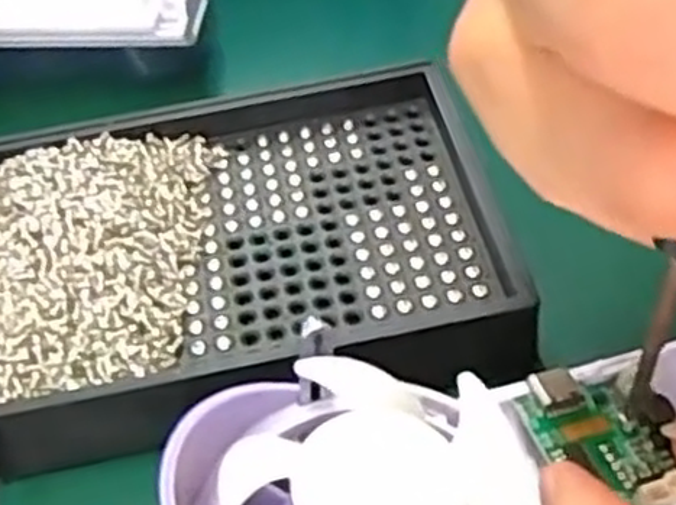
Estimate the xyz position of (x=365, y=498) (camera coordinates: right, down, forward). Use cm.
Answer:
(0.4, 3.8, 14.7)

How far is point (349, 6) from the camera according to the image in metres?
0.327

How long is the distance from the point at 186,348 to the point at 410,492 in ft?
0.264

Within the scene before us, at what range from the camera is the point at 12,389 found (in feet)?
0.659

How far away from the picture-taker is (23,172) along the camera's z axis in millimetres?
242

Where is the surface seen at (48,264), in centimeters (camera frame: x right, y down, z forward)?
(-6.7, 0.3, 22.1)

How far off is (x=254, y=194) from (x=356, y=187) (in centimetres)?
2.6

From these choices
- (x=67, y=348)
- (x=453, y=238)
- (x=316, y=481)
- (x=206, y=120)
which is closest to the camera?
(x=316, y=481)

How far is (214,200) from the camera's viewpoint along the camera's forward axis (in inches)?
9.54

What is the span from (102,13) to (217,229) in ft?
0.356

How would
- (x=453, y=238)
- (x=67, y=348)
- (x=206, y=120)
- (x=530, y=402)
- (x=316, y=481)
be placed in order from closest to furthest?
(x=316, y=481), (x=530, y=402), (x=67, y=348), (x=453, y=238), (x=206, y=120)

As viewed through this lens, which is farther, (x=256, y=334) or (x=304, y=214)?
(x=304, y=214)

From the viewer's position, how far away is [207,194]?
243 millimetres

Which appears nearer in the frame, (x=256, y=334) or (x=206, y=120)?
(x=256, y=334)

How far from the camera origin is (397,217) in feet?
0.767

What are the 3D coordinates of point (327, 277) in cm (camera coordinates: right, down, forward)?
(-0.2, 0.6, 22.4)

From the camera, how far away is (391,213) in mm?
235

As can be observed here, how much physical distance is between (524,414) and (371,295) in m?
0.053

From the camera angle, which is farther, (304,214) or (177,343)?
(304,214)

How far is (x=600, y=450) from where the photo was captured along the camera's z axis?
0.173m

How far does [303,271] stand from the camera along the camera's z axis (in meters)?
0.226

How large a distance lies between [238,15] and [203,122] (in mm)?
81
